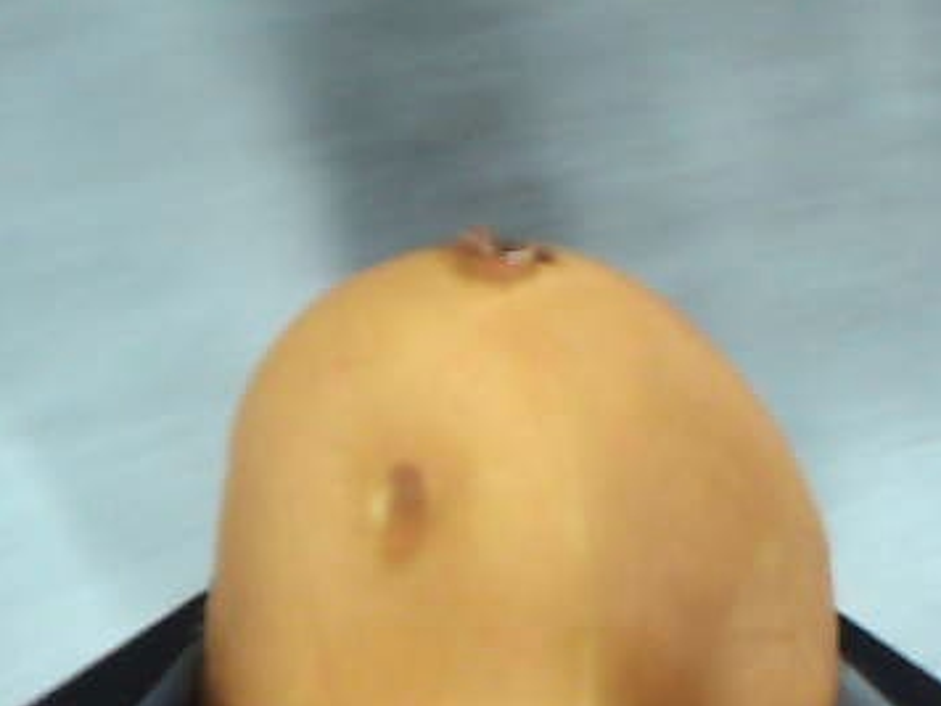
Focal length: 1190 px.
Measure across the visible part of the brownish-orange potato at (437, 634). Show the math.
Actual span ≈ 5.3 cm
Edge pixels: (210, 618), (835, 664)
Span in pixels = √((835 - 210)² + (664 - 618)²) = 627 px
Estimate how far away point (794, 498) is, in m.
0.10
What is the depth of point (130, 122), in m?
0.16
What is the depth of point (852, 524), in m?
0.17
